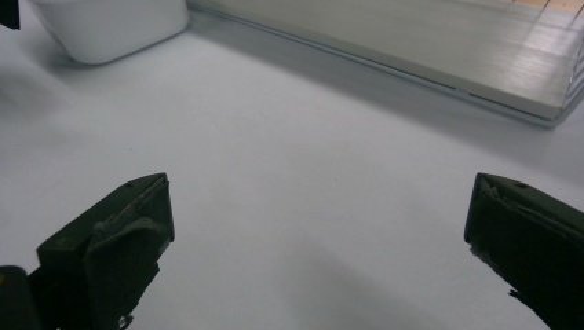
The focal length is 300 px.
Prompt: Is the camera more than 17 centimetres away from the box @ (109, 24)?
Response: Yep

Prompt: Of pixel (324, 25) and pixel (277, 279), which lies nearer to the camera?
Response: Pixel (277, 279)

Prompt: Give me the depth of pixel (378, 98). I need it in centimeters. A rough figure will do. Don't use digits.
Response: Twenty-two centimetres

